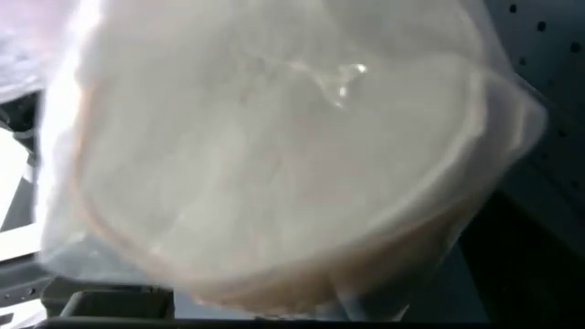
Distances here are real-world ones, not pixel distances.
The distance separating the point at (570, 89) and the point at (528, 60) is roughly 33 mm.
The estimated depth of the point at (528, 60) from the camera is 199 mm.
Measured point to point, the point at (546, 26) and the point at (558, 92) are 41 mm apart.
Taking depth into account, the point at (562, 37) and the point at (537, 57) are 19 mm apart.
